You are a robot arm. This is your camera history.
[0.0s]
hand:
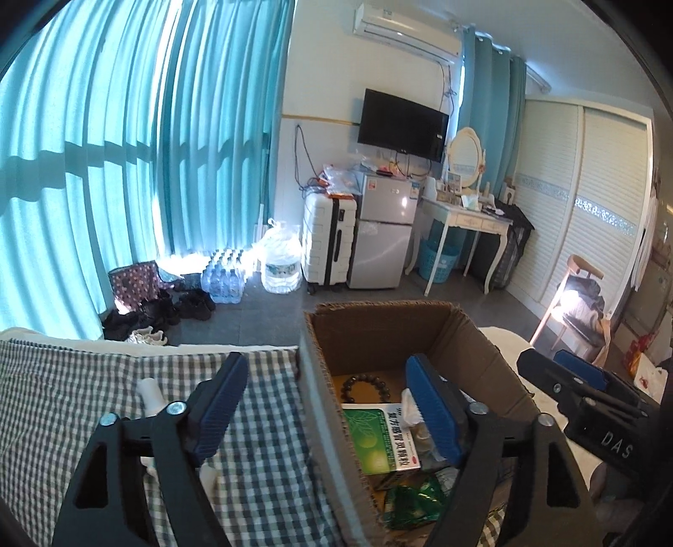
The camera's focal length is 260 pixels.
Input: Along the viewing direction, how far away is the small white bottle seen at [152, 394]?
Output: about 29.0 cm
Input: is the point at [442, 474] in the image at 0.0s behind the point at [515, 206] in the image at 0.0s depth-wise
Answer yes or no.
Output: no
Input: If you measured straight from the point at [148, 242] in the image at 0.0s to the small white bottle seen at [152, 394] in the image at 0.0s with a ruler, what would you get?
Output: about 173.3 cm
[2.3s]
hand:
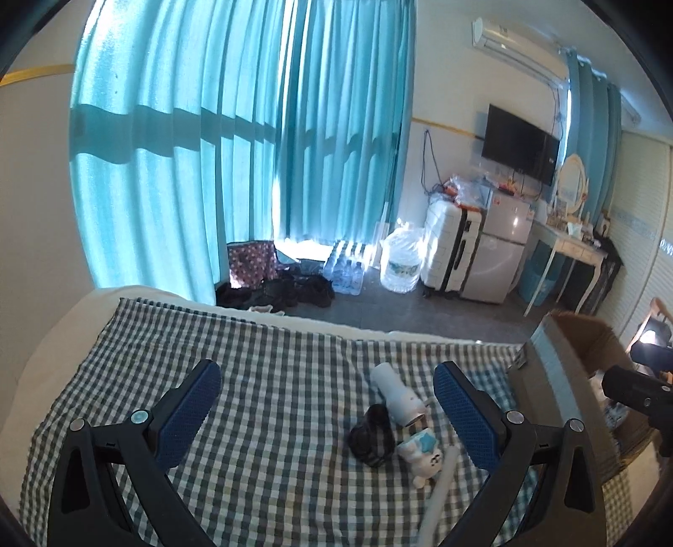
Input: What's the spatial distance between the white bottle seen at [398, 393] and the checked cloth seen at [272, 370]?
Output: about 18.4 cm
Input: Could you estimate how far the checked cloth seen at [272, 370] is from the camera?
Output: about 36.8 cm
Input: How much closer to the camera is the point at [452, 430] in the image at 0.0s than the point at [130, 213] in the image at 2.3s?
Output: 53.2 cm
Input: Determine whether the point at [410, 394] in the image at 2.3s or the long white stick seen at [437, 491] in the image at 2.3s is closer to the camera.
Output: the long white stick seen at [437, 491] in the image at 2.3s
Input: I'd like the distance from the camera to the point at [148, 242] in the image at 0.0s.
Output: about 157.1 cm
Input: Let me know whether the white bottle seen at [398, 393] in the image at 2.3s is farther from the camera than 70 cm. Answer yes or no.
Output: no
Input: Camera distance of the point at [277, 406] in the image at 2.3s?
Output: about 32.3 cm
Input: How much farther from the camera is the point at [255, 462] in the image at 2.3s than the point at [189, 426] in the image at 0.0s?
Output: 18.3 cm
